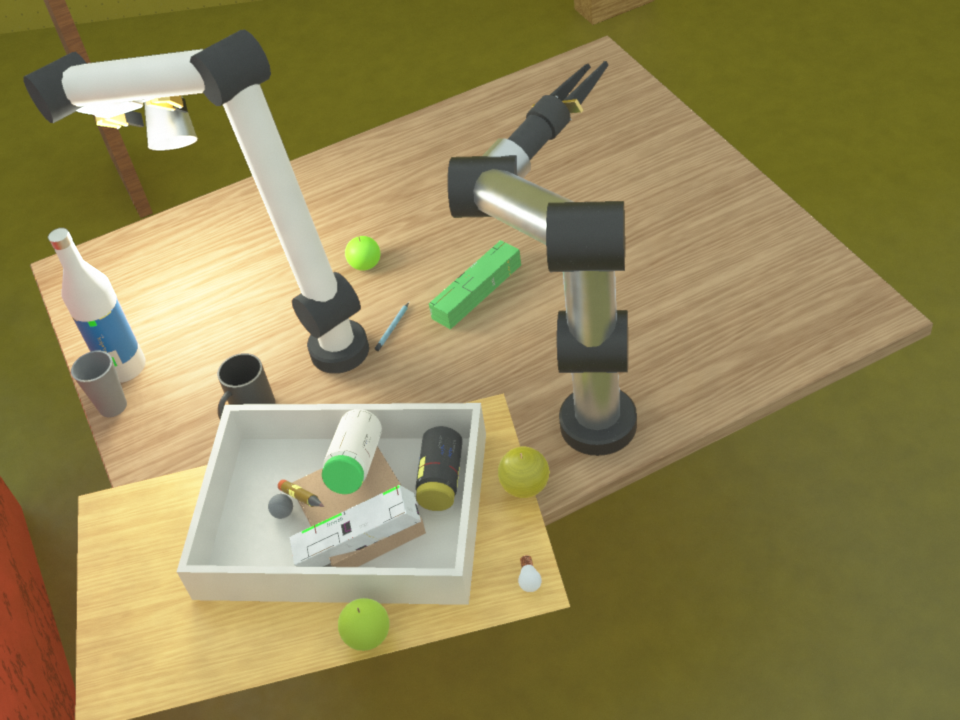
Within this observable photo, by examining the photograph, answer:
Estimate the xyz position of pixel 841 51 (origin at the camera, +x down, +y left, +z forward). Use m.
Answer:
(-0.880, -1.032, 3.432)

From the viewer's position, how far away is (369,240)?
2114 millimetres

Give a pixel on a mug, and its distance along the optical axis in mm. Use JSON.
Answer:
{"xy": [240, 376], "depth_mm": 1946}

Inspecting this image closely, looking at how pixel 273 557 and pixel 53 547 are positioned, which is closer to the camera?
pixel 273 557

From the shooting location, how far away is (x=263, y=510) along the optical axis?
5.932 feet

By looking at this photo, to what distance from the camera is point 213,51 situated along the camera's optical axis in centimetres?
163.5

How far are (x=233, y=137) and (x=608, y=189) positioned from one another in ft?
5.31

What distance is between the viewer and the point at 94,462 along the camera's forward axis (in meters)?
2.72

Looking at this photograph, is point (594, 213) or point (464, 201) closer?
point (594, 213)

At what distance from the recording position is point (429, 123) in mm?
2410

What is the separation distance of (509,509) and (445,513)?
0.309ft

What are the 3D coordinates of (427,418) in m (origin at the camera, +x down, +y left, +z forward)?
(0.089, 0.080, 1.828)

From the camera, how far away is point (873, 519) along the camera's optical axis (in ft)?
7.84

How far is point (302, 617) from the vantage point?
1.68 meters

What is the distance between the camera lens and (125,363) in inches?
78.70

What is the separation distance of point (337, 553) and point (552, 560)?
0.30 meters

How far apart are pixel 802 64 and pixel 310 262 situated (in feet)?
6.81

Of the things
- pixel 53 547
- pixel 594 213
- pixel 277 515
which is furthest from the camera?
pixel 53 547
